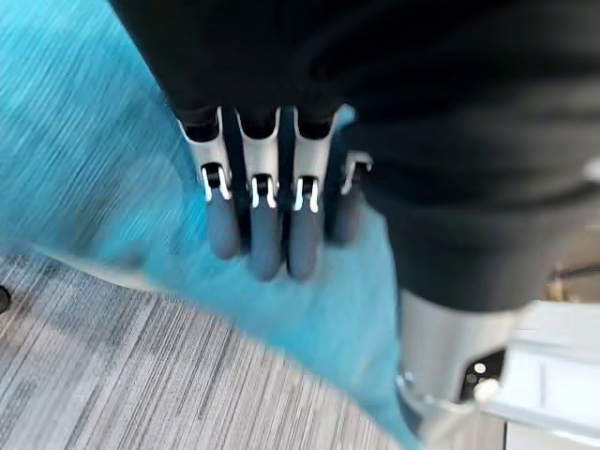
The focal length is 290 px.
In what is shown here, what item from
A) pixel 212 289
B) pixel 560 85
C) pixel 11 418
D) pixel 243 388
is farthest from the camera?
pixel 243 388

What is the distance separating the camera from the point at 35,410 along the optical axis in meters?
0.468

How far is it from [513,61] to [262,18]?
1.68 inches

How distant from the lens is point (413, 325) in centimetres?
7.3

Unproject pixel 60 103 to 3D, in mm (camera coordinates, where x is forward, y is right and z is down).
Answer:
(100, -83, -47)

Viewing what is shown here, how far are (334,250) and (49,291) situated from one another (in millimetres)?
560

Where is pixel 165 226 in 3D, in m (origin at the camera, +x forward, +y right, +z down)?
(0.122, -0.057, -0.006)

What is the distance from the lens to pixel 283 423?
2.918 ft

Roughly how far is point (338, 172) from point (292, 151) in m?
0.024

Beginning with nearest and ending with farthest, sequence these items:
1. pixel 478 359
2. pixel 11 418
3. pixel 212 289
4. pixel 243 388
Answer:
pixel 478 359, pixel 212 289, pixel 11 418, pixel 243 388

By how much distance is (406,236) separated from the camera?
0.065 m

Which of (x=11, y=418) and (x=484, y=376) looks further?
(x=11, y=418)

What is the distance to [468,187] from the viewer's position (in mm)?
53

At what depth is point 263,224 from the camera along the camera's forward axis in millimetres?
119

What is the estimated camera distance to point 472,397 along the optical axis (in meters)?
0.073

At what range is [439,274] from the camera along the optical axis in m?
0.062

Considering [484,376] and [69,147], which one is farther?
[69,147]

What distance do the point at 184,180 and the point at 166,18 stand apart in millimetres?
69

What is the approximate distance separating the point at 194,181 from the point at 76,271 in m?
0.532

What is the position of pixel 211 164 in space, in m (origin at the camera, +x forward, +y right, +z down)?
(0.112, -0.035, -0.029)

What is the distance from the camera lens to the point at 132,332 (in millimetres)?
580
